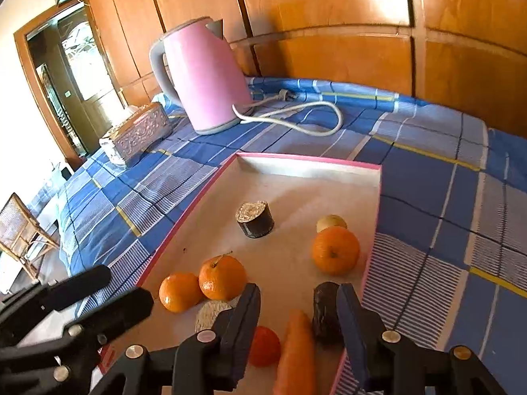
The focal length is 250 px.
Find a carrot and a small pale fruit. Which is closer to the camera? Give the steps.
Carrot: at (293, 376), depth ≈ 13.1 cm
Small pale fruit: at (331, 222), depth ≈ 21.7 cm
Compare the depths: 13.1 < 21.7
Answer: carrot
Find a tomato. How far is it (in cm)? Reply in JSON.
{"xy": [265, 347], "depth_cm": 14.9}
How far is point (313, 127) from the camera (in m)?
0.384
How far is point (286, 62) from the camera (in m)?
0.471
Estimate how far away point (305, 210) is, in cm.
26.0
